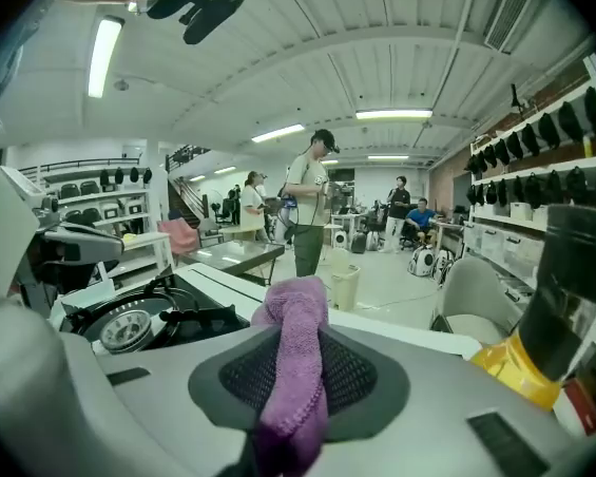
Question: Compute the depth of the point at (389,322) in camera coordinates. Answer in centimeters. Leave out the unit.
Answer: 127.2

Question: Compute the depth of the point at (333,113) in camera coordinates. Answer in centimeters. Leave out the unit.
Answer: 282.4

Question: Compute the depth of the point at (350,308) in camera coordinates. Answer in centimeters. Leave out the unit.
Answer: 149.6

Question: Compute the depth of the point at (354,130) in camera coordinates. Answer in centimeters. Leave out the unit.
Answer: 345.2

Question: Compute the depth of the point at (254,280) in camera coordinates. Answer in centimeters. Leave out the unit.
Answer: 140.1

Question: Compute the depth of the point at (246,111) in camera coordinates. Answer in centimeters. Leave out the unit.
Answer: 266.6

